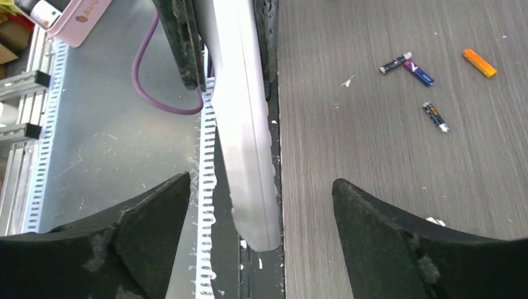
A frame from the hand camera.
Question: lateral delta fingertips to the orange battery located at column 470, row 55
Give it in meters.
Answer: right: 0.252 m

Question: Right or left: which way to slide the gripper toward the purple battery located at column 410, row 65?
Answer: right

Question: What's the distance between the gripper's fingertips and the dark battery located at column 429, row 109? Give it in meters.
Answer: roughly 0.278 m

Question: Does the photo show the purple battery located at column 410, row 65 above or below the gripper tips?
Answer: above

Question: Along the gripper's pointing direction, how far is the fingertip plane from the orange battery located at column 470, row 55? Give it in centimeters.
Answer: roughly 21.4 cm

